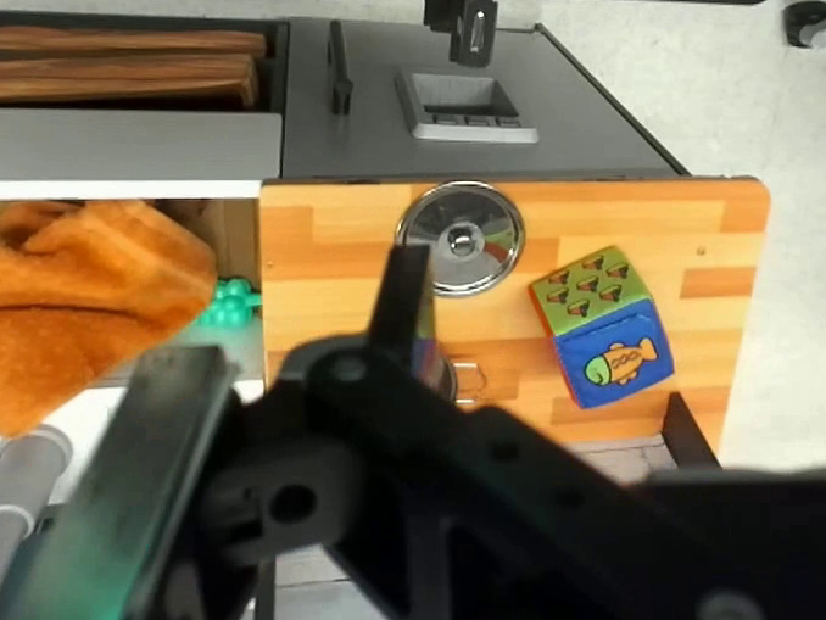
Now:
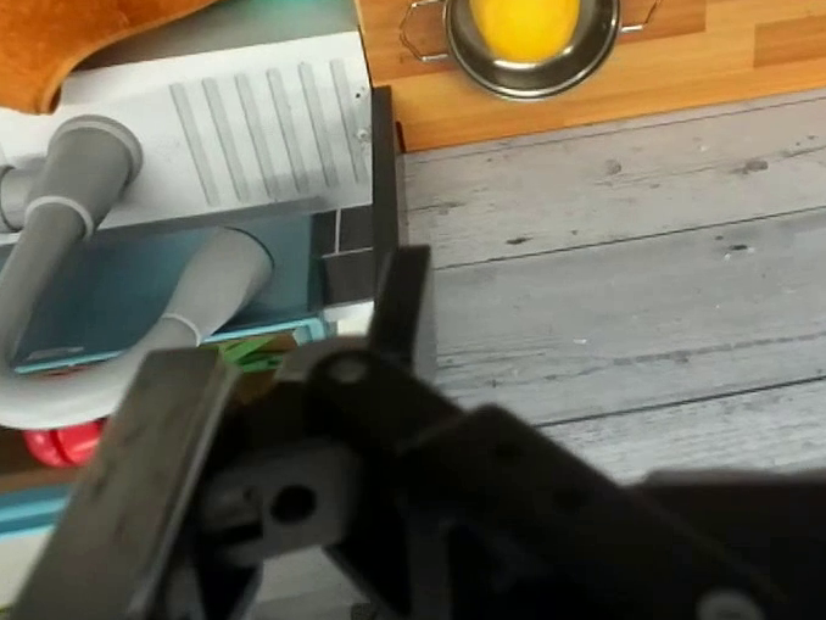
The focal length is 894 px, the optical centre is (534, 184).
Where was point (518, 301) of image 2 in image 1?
out of view
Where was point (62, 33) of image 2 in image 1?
[45, 388]
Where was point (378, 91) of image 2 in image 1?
hidden
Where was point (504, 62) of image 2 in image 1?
hidden
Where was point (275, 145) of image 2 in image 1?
hidden
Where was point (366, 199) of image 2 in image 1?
hidden
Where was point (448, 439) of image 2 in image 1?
on the gripper
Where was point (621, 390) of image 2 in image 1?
out of view
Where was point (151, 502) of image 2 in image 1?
on the gripper
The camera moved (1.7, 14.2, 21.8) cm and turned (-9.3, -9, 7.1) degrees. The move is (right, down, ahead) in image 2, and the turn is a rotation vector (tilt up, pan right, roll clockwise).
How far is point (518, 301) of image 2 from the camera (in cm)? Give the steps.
Match in image 1: out of view, so can't triangulate
Depth ≈ 42.3 cm
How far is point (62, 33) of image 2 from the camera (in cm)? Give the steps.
Match in image 1: (45, 388)
Lens distortion: small
Without the rotation = (45, 388) rotated by (9.3, 9, -7.1) degrees = (241, 276)
Parallax in y = 276 - 33 = 243 px
Pixels from centre = 276 - 184 = 92 px
Depth = (focal length * move down - pixels from centre * move ahead) / parallax = (894 * 14.2 - 92 * 21.8) / 243 = (12694.8 - 2005.6) / 243 = 10689.2 / 243 = 44.0 cm
